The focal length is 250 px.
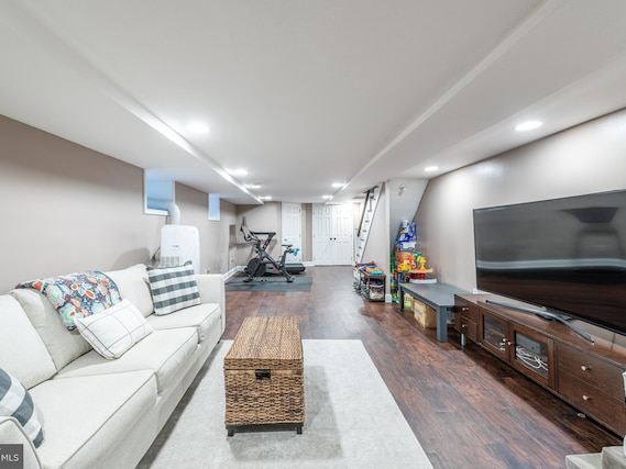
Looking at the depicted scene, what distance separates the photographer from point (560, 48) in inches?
47.5

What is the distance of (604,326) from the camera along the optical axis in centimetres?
173

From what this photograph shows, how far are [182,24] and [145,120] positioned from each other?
94 centimetres

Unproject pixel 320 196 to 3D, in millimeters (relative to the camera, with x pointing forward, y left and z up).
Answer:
(6761, -172, 1044)

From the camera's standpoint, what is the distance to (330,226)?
8.61 meters

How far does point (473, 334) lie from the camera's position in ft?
8.74

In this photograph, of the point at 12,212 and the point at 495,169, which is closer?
the point at 12,212

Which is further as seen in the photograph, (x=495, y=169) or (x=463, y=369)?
(x=495, y=169)

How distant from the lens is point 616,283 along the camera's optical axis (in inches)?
65.9

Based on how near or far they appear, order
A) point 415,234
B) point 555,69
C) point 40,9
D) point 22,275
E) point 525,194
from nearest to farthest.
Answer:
point 40,9 < point 555,69 < point 22,275 < point 525,194 < point 415,234

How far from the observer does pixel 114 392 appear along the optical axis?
1156 millimetres

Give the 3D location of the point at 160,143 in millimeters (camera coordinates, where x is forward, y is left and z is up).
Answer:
(2164, 1387, 823)

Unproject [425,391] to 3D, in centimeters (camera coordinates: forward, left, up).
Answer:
(203, -88, -124)

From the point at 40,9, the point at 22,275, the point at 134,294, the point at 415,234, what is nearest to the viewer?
the point at 40,9

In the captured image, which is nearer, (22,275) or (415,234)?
(22,275)

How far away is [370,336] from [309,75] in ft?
9.05

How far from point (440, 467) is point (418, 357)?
1.23m

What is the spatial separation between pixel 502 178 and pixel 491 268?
3.47 feet

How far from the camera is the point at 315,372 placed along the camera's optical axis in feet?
7.30

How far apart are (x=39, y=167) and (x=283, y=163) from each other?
7.78ft

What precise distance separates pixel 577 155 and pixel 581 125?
229mm

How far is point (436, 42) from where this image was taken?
48.9 inches

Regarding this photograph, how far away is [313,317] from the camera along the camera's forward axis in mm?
3674
